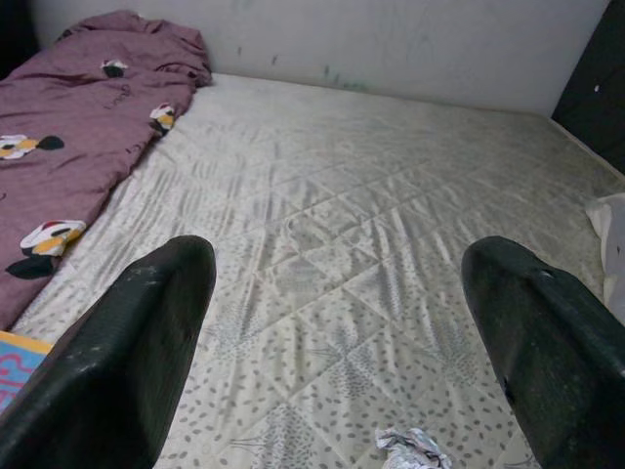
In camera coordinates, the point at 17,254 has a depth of 22.6 inches.
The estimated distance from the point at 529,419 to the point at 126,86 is 47.0 inches.
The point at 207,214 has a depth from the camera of 28.5 inches.
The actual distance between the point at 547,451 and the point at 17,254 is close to 27.1 inches.
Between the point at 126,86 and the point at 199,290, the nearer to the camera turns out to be the point at 199,290.
